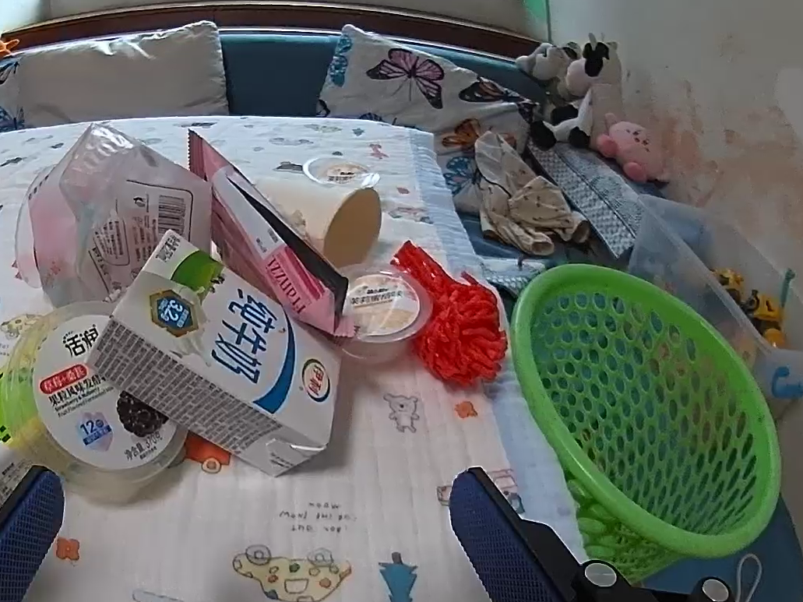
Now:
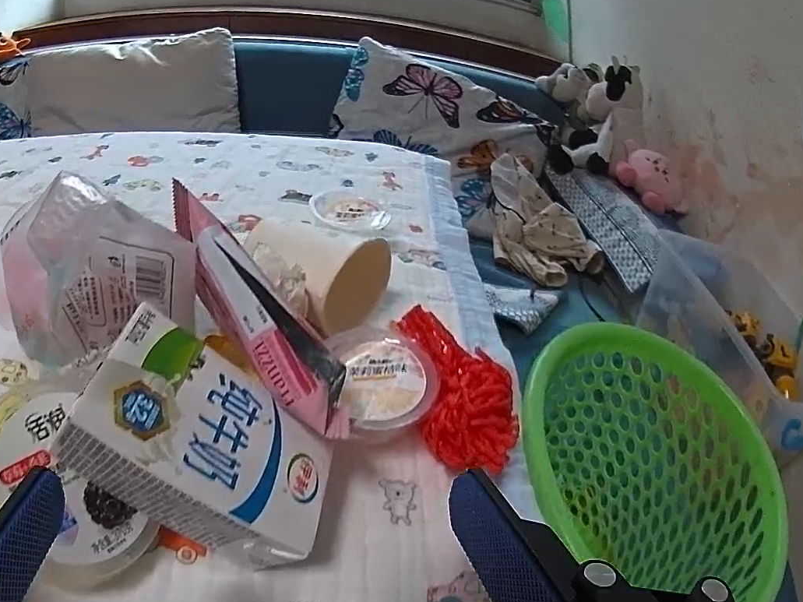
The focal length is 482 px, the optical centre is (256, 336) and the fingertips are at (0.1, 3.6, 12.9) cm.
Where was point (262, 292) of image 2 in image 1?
[272, 218]
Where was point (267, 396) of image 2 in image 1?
[280, 309]
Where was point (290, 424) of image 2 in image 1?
[301, 334]
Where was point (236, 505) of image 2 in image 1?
[259, 396]
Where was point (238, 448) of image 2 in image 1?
[258, 350]
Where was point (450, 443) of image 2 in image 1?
[445, 354]
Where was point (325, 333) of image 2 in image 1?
[327, 260]
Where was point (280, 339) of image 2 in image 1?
[290, 254]
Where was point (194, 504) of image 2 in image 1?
[222, 395]
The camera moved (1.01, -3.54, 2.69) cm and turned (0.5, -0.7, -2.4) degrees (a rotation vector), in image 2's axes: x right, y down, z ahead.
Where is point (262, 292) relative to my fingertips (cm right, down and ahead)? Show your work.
In image 1: (272, 218)
Lens distortion: small
Corrected for the turn = (272, 218) rotated by (-0.5, 0.7, 2.4) degrees = (283, 223)
Shift in y = 223 - 292 = -69 px
Pixels from centre = 223 - 336 = -113 px
Depth = (focal length × move down - pixels from centre × move ahead) / shift = (482 × (-3.54) - (-113) × 2.69) / (-69) = (-1706.28 - (-303.97)) / (-69) = -1402.31 / (-69) = 20.3 cm
Right of the camera = (x - centre x) × depth / focal length = (262 - 256) × 20.3 / 482 = 0.3 cm
Down from the camera = (y - centre y) × depth / focal length = (292 - 336) × 20.3 / 482 = -1.9 cm
Offset = (right, down, depth) - fingertips = (0.3, -1.9, 20.3) - (0.1, 3.6, 12.9) = (0.2, -5.5, 7.4) cm
Would closing now pinch that exact spot? no
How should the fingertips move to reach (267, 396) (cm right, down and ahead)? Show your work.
In image 1: (280, 309)
Lens distortion: small
Corrected for the turn = (280, 309) rotated by (-0.5, 0.7, 2.4) degrees = (287, 314)
Shift in y = 314 - 396 = -82 px
Pixels from centre = 314 - 336 = -22 px
Depth = (focal length × move down - pixels from centre × move ahead) / shift = (482 × (-3.54) - (-22) × 2.69) / (-82) = (-1706.28 - (-59.18)) / (-82) = -1647.1 / (-82) = 20.1 cm
Right of the camera = (x - centre x) × depth / focal length = (267 - 256) × 20.1 / 482 = 0.5 cm
Down from the camera = (y - centre y) × depth / focal length = (396 - 336) × 20.1 / 482 = 2.5 cm
Offset = (right, down, depth) - fingertips = (0.5, 2.5, 20.1) - (0.1, 3.6, 12.9) = (0.4, -1.1, 7.2) cm
Would closing now pinch that exact spot? no
